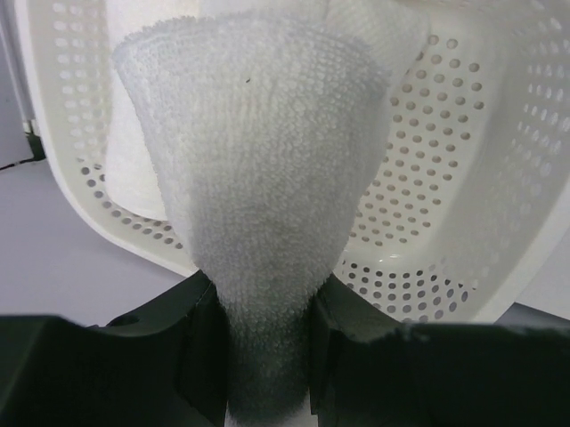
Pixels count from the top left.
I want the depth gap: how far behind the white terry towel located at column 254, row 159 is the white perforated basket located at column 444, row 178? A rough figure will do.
around 16cm
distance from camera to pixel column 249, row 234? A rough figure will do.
around 9cm
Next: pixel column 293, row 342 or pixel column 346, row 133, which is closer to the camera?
pixel column 293, row 342
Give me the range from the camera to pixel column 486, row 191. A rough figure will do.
around 22cm
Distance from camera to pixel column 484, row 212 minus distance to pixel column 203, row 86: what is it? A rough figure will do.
around 14cm
